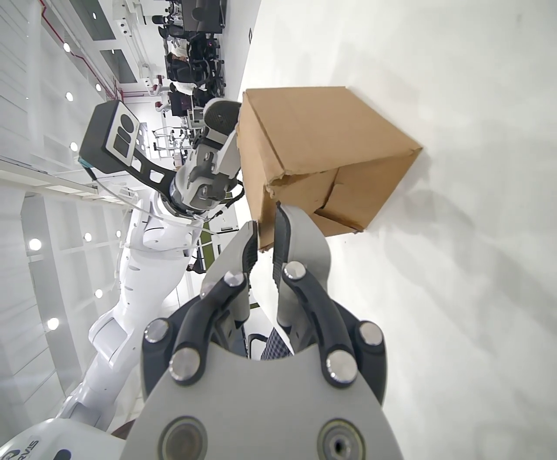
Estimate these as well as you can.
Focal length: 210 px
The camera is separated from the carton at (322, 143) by 11.0 centimeters.
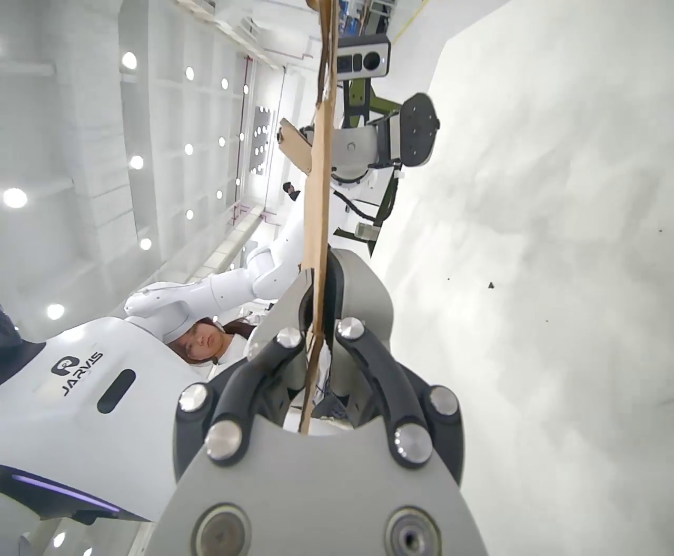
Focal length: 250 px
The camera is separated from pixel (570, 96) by 20.5 centimeters.
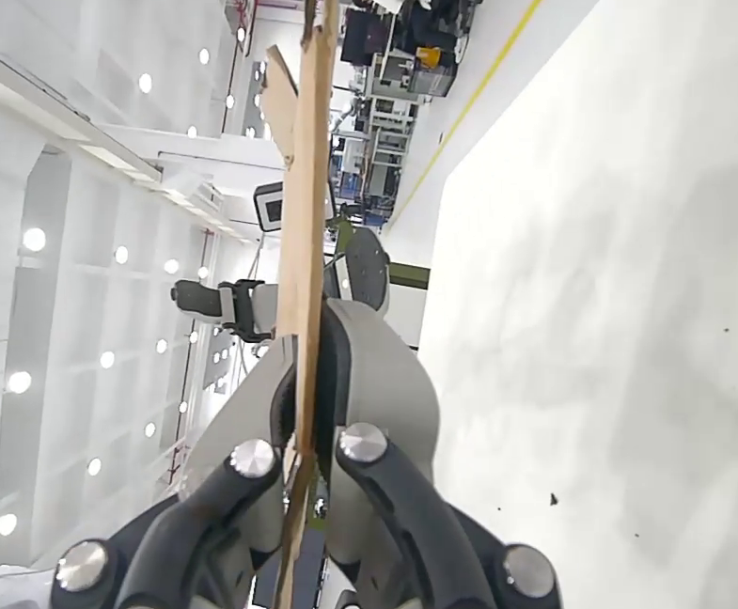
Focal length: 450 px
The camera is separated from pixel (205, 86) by 619.3 centimeters.
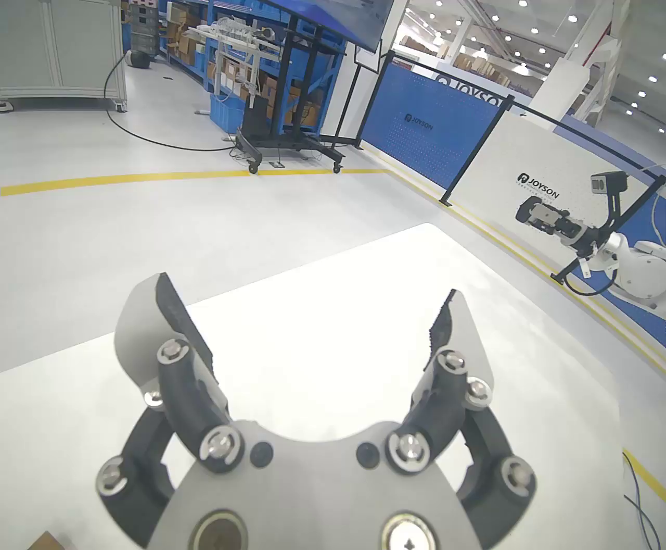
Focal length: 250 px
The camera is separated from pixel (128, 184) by 141.7 centimeters.
